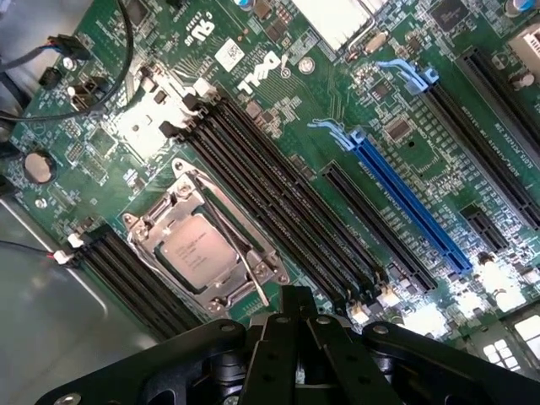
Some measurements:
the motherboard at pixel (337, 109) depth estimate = 6.9 inches
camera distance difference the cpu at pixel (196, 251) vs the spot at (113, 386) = 5.4 inches
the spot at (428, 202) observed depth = 7.1 inches
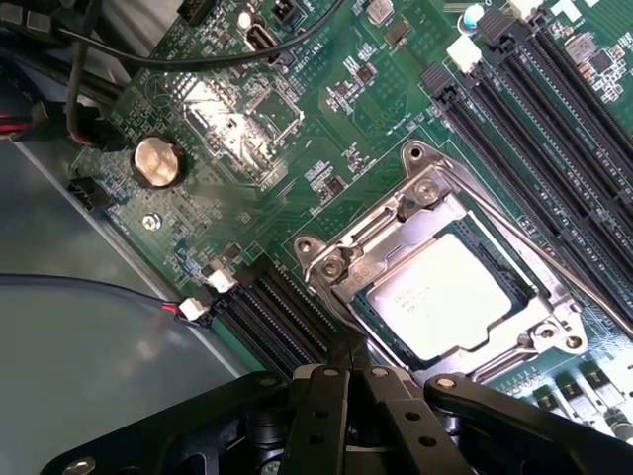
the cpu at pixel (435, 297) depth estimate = 5.9 inches
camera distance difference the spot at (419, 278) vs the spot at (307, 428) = 2.6 inches
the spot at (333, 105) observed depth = 5.7 inches
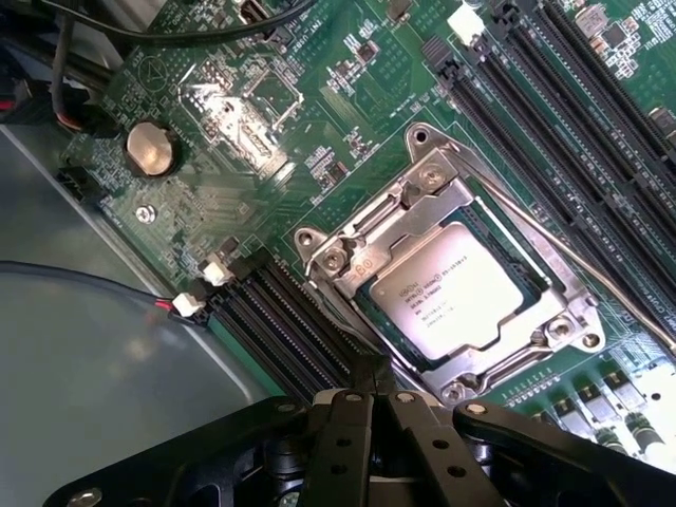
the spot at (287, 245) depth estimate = 6.6 inches
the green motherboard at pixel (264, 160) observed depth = 6.2 inches
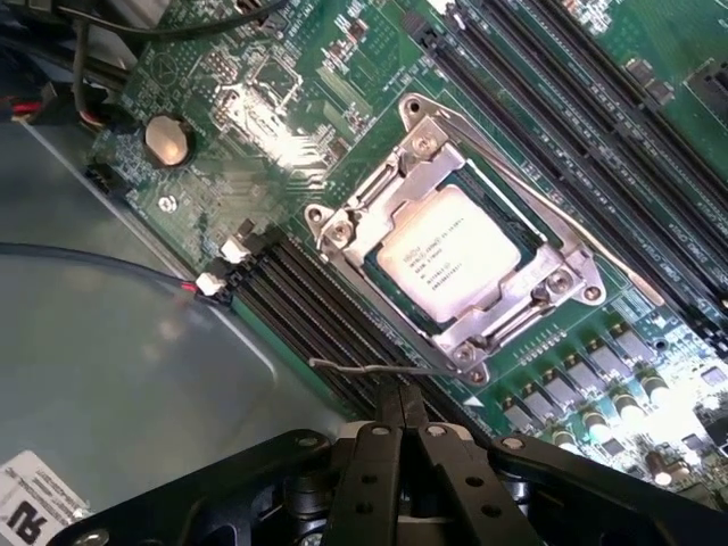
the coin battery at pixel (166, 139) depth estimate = 7.3 inches
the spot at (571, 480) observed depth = 3.5 inches
